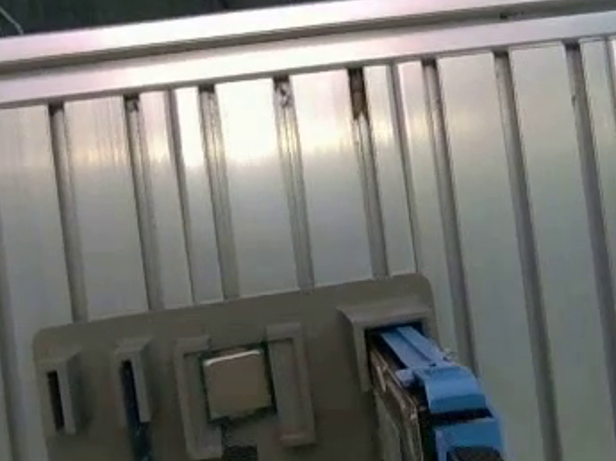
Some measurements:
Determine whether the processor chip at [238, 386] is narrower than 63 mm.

Yes

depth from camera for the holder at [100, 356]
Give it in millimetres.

360 mm

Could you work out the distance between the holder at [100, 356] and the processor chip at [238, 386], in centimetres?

7.2 cm

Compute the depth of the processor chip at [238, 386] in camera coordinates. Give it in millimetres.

355 mm

